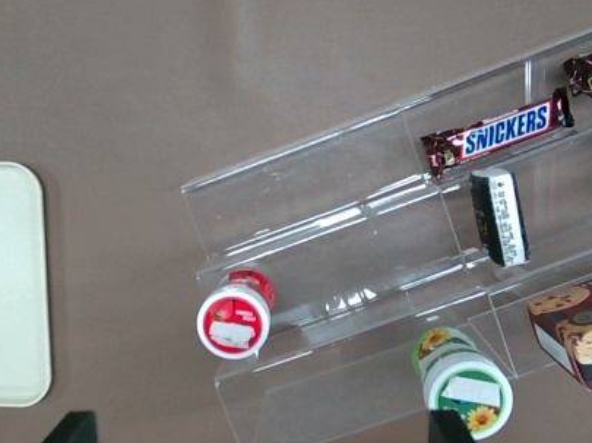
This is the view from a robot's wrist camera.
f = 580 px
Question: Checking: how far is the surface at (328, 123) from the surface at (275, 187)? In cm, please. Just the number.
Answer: 8.2

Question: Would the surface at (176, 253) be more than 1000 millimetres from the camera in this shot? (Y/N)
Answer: N

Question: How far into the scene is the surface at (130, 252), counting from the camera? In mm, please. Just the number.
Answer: 596

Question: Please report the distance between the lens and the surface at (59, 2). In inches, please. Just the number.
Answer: 22.4

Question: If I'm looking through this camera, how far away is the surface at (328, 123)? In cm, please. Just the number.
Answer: 56.6

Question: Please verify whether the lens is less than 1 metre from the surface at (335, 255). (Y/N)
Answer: Y

